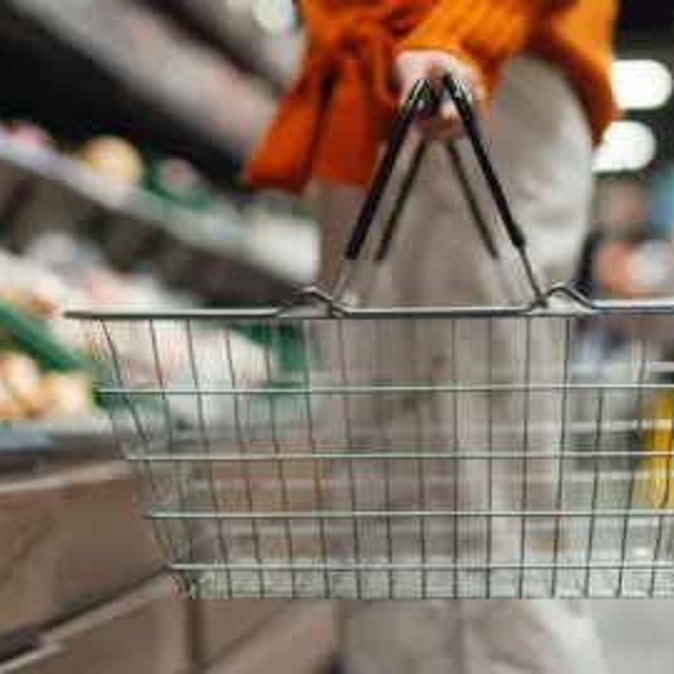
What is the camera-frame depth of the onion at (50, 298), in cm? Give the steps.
Edges: (45, 277), (45, 315)
True size across the line of sight ≈ 7.5 cm
Apparent size = 315 − 277 = 38 px
Focal length ≈ 1440 px
Depth = focal length × true size / apparent size = 1440 × 7.5 / 38 = 284.2 cm
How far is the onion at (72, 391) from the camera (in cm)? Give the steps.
Edges: (43, 390), (93, 390)
True size across the line of sight ≈ 8.1 cm
Apparent size = 93 − 43 = 50 px
Depth = focal length × true size / apparent size = 1440 × 8.1 / 50 = 233.3 cm
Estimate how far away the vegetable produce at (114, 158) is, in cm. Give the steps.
Edges: (76, 153), (143, 176)
True size across the line of sight ≈ 18.7 cm
Apparent size = √((143 − 76)² + (176 − 153)²) = 71 px
Depth = focal length × true size / apparent size = 1440 × 18.7 / 71 = 379.3 cm
